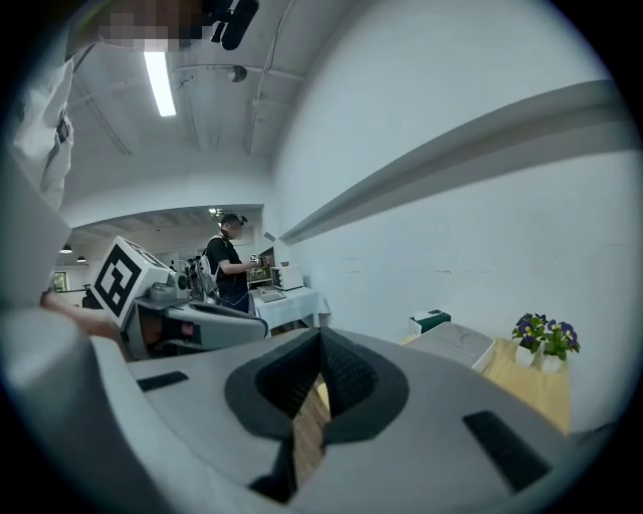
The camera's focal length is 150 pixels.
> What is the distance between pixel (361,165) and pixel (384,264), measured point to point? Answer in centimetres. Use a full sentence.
In the real scene, pixel (361,165) and pixel (384,264) are separated by 56.3 centimetres, point to point.
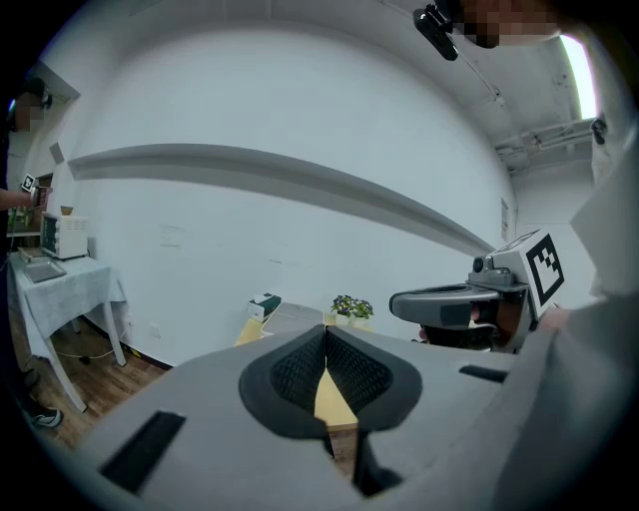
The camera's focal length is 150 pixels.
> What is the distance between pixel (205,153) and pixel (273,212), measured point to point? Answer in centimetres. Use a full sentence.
In the real scene, pixel (205,153) and pixel (273,212) are separated by 48.8 centimetres, point to point.
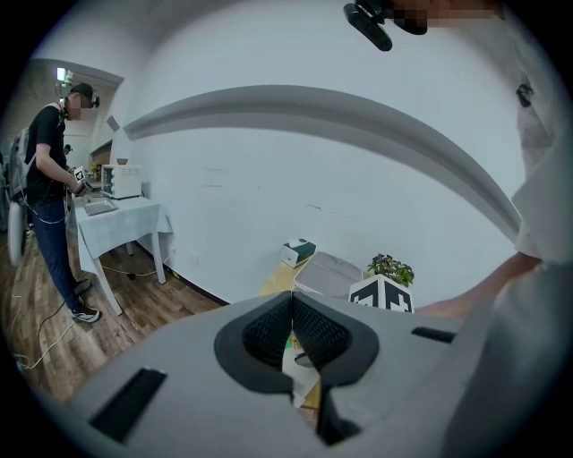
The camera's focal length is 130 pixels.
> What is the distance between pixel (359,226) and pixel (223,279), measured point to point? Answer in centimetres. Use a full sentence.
In the real scene, pixel (359,226) and pixel (223,279) are separated by 96.2 centimetres, point to point.
